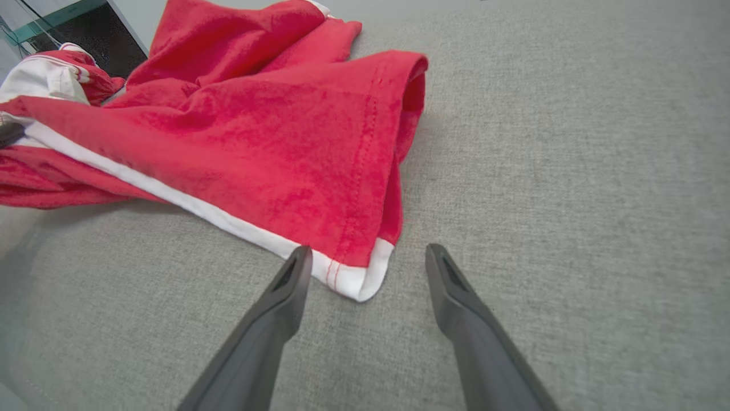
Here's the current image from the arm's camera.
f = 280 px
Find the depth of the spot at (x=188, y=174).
14.3 centimetres.

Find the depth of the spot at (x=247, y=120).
15.0 centimetres.

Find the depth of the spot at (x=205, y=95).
16.2 centimetres.

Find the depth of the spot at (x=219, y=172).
13.8 centimetres.

